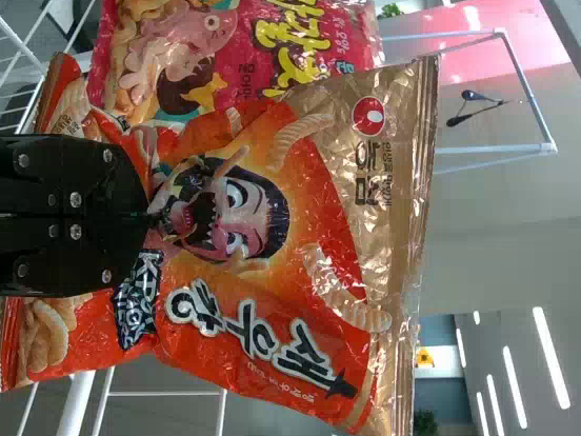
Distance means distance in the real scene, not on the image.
The vector from the spot at pixel (457,193) to the spot at pixel (317,112) has a length of 130.3 cm.
A straight line from the spot at pixel (428,153) to the spot at pixel (512,209) would be 128.0 cm long.
The estimated depth of the spot at pixel (457,193) from the camera is 134.9 cm.
The z-distance from the camera to the spot at pixel (394,274) is 16.1 cm.
